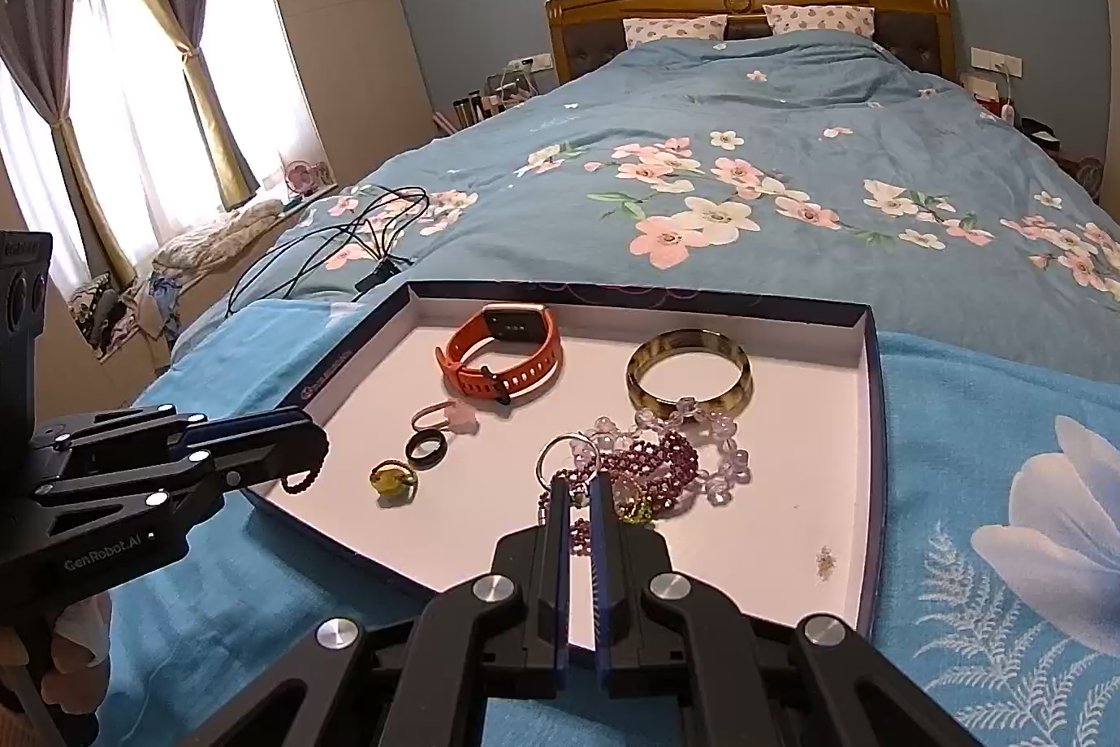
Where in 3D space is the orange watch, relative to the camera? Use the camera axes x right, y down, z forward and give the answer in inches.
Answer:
-1.7, -1.1, 11.5
